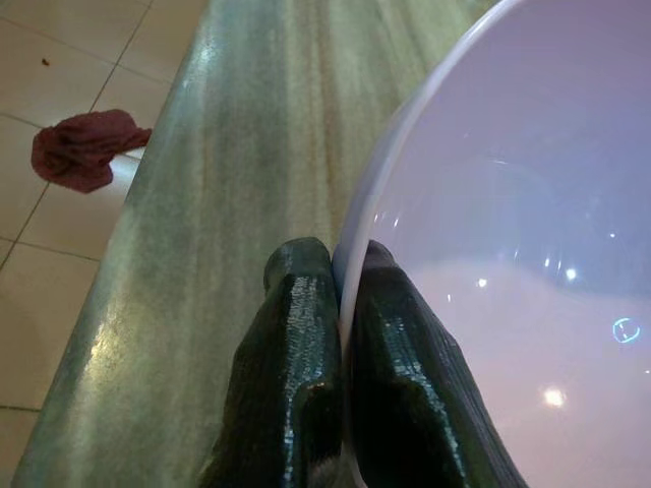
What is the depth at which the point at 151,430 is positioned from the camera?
0.10m

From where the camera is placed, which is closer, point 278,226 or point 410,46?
point 278,226

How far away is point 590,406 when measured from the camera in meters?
0.13

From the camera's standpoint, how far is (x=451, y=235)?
121mm

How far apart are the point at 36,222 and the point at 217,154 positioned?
87.3 centimetres

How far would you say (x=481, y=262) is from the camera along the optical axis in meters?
0.13

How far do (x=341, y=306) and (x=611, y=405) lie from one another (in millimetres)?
119

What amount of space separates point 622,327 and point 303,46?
18.5 cm

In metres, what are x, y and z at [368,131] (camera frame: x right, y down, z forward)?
(0.021, -0.051, 0.198)

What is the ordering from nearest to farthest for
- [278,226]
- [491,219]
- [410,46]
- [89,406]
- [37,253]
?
1. [89,406]
2. [491,219]
3. [278,226]
4. [410,46]
5. [37,253]

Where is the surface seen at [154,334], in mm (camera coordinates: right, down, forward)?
(-49, 28, 116)

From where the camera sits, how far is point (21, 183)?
2.792 ft

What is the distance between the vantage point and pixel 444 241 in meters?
0.12

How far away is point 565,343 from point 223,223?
0.12 m

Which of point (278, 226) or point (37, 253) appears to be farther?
point (37, 253)

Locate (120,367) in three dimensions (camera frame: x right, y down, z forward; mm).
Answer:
(-55, 35, 108)

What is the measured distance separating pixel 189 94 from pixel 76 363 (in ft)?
0.35

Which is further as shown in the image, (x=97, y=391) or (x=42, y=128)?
(x=42, y=128)

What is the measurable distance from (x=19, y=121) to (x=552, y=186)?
1106 mm

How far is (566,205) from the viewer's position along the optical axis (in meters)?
0.14

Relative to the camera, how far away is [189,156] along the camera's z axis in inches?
5.89

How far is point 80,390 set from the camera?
4.06 inches

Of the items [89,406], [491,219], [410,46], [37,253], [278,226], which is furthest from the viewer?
[37,253]
